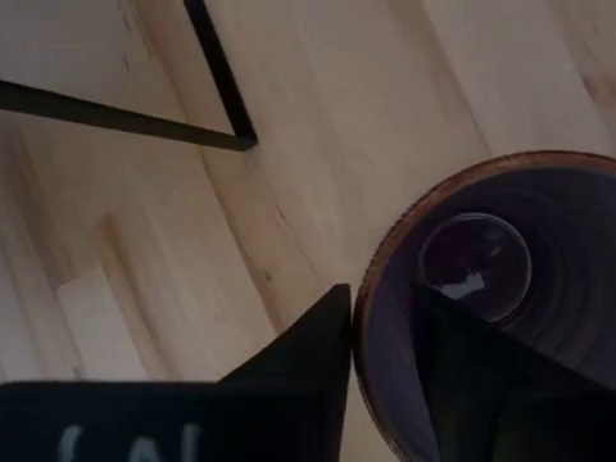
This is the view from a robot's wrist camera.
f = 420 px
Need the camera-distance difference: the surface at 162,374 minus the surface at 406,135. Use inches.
~2.3 in

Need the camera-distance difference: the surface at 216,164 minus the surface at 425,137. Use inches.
~1.6 in

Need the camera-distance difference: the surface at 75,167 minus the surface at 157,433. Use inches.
~9.2 in

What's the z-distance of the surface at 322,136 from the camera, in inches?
~8.3 in

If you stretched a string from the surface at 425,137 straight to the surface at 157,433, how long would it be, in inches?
~7.1 in

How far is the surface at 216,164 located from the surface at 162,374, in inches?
~5.0 in

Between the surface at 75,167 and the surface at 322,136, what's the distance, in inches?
~6.4 in

